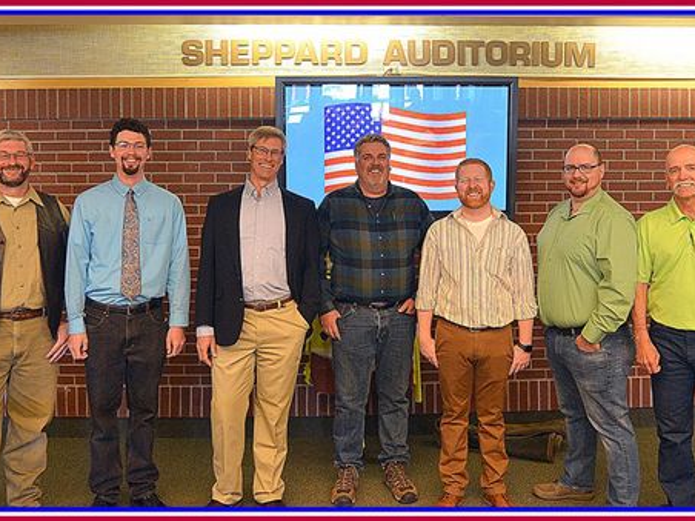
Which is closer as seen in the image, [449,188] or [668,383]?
[668,383]

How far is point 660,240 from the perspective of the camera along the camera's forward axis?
3.45 metres

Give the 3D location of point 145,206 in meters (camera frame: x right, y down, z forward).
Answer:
(-0.96, -0.25, 3.59)

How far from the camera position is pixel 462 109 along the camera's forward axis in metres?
4.75

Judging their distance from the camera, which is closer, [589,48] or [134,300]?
[134,300]

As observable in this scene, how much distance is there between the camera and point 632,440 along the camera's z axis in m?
3.55

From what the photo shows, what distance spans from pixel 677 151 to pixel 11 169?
9.93ft

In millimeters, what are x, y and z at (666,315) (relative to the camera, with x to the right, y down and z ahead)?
(1453, 252, 3468)

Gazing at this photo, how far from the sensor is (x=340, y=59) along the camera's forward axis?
16.1 feet

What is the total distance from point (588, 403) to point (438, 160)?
1.85 m

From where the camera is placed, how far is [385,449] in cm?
400

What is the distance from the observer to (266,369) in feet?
12.3

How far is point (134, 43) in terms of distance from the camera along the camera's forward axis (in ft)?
15.9

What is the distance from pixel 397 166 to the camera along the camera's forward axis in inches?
188

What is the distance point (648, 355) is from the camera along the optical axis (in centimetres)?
345

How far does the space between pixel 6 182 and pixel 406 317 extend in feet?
6.59

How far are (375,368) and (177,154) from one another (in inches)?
78.1

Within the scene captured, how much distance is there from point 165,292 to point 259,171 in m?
0.74

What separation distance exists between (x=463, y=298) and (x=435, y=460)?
1468 mm

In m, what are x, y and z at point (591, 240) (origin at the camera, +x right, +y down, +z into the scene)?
(1.09, -0.09, 3.42)

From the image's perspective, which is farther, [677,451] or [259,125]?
[259,125]
